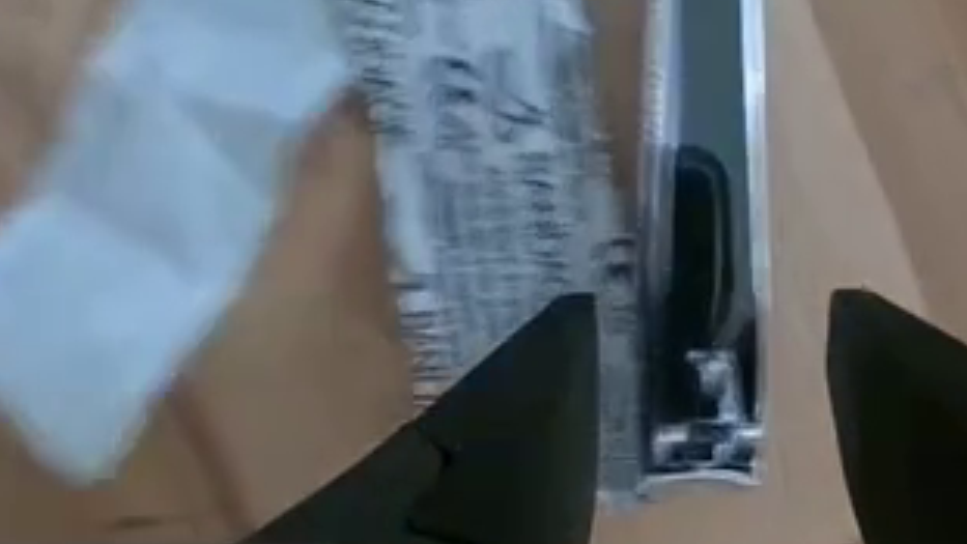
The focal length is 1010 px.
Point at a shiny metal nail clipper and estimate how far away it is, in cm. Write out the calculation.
Pixel: (707, 250)
Opposite edges: (641, 162), (763, 164)
Size in pixels = sqrt((763 - 641)^2 + (164 - 162)^2) = 122 px
True size ≈ 1.5 cm
Depth = focal length * true size / size in pixels = 1010 * 1.5 / 122 = 12.4 cm
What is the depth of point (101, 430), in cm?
11.8
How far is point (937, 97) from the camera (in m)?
0.132
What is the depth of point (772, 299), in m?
0.130
